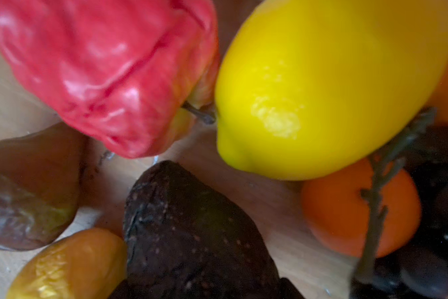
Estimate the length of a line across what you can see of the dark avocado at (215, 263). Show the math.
Real size ≈ 5.3 cm
Opposite edges: (127, 271), (271, 259)
Size in pixels = √((271 - 127)² + (271 - 259)²) = 144 px
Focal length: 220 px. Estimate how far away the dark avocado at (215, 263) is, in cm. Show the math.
Depth = focal length · real size / size in pixels = 220 · 5.3 / 144 = 8.1 cm
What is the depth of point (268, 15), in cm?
6.8
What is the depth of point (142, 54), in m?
0.06
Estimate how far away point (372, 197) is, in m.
0.08
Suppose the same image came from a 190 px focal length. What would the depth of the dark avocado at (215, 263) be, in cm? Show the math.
Depth = focal length · real size / size in pixels = 190 · 5.3 / 144 = 7.0 cm
